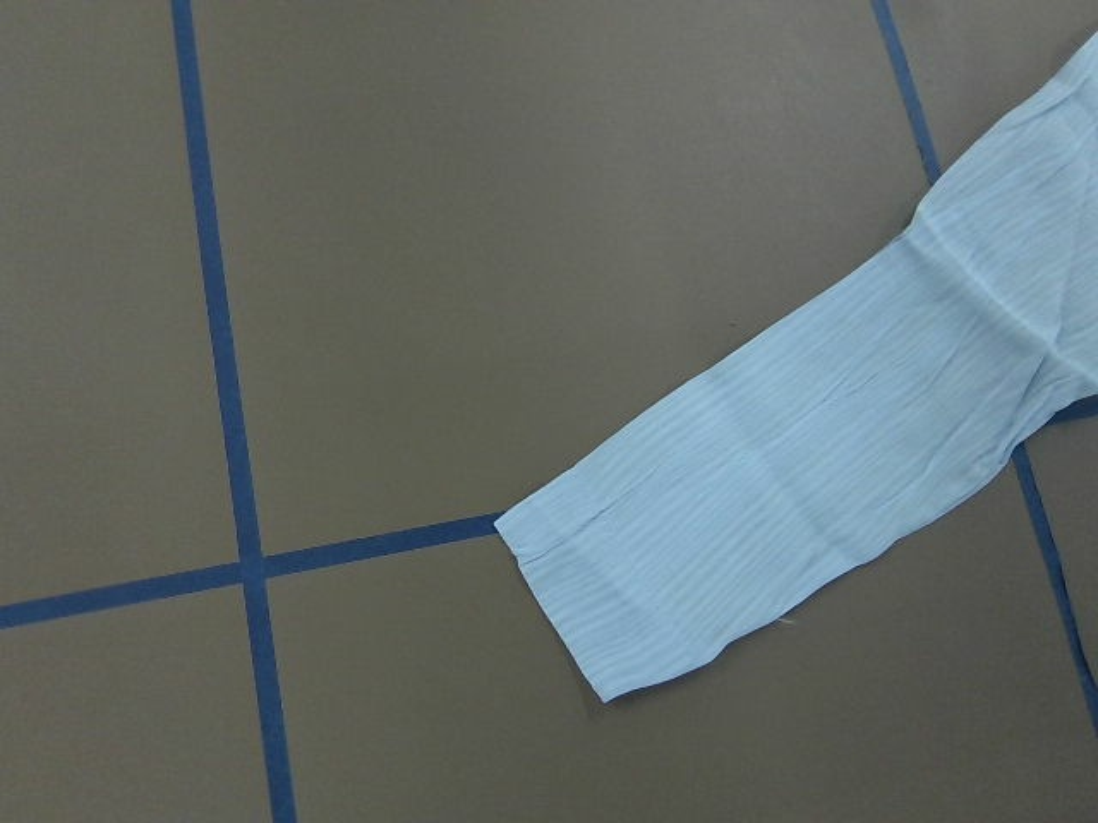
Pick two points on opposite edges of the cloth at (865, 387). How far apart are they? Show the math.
Real span: about 13.2 cm
Opposite edges: (801, 308), (959, 503)
Apparent span = sqrt((959 - 801)^2 + (503 - 308)^2) = 251 px
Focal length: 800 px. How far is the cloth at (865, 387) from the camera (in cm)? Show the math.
Depth = focal length * real span / apparent span = 800 * 13.2 / 251 = 42.1 cm
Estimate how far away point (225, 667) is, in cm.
36.0
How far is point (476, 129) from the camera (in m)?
0.430
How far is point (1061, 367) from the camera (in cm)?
44.2
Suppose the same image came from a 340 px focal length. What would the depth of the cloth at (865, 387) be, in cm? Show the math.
Depth = focal length * real span / apparent span = 340 * 13.2 / 251 = 17.9 cm
